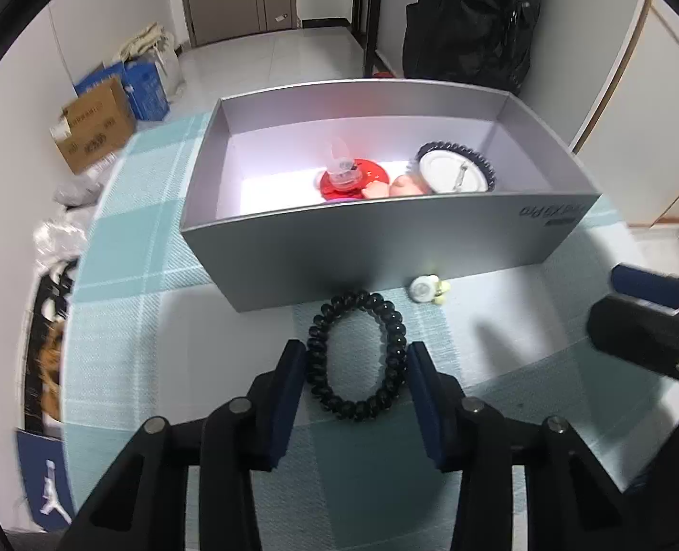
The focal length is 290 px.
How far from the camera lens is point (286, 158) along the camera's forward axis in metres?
0.176

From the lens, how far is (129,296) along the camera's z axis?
5.51 inches

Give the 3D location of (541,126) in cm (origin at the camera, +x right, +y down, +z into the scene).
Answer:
(12.0, -9.1, 12.9)

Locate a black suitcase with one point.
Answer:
(469, 20)

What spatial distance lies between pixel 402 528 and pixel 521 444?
2.75 inches

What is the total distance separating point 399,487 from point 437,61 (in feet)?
1.851

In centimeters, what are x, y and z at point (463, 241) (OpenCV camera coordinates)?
(5.3, -1.5, 11.8)

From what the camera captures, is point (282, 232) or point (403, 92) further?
point (403, 92)

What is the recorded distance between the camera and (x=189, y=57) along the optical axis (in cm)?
147.1

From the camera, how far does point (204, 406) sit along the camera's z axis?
11.4 cm

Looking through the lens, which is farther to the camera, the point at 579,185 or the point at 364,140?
the point at 364,140

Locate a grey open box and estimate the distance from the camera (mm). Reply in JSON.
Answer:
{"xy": [383, 249], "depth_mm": 114}

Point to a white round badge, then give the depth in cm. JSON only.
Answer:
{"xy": [452, 174], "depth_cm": 15.7}

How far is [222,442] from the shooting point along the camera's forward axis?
0.062m

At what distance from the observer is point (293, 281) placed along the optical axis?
0.124 meters

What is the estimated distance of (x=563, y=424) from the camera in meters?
0.058

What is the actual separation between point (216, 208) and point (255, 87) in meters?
1.319

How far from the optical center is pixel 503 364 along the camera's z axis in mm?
124

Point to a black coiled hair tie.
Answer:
[357, 355]

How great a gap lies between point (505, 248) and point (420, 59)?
49.1 centimetres

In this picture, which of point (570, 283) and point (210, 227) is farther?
point (570, 283)
